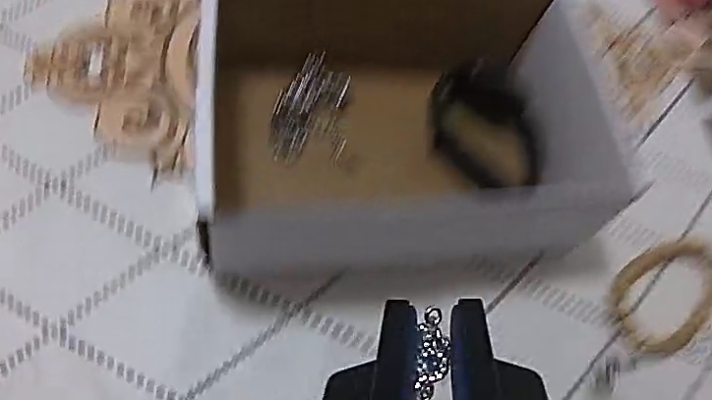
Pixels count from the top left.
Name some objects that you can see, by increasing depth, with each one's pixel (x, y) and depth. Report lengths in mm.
- silver metal jewelry: [315, 100]; 299 mm
- black bracelet: [486, 89]; 306 mm

